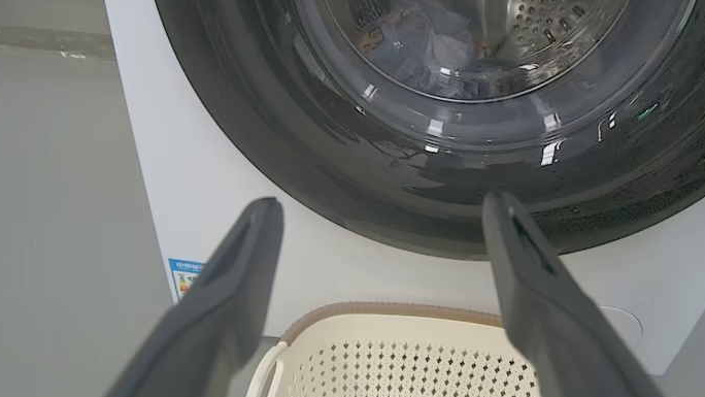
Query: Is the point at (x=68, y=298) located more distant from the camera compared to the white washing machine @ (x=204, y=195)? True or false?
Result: true
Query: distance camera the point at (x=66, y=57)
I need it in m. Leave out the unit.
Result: 1.203
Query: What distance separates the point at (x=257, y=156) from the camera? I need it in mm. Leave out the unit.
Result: 408
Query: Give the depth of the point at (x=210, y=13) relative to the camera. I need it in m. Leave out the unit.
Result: 0.338
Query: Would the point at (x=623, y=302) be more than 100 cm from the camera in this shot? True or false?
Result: false
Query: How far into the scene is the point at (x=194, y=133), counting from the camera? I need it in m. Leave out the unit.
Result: 0.441
